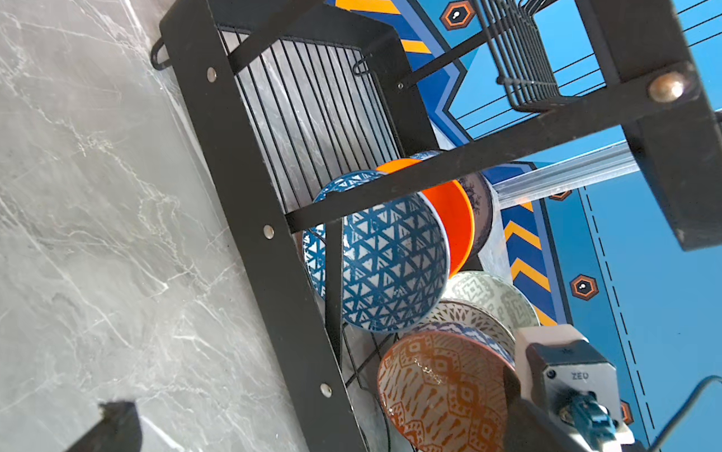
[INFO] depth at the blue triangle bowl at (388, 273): 11 inches
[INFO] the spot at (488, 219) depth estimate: 15 inches
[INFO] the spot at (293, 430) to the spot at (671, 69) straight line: 11 inches
